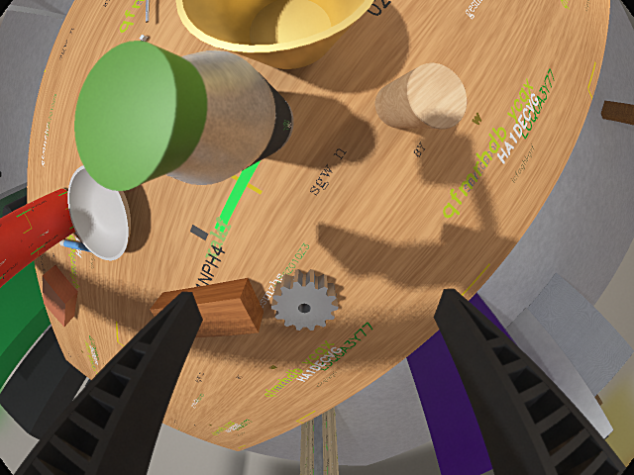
- Distance (the block located at 222,308, the pen located at 73,244): 0.21 m
- measured distance the gear located at 304,295 to the bottle located at 168,115: 0.17 m
- point 99,351 distance from viewpoint: 0.28 m
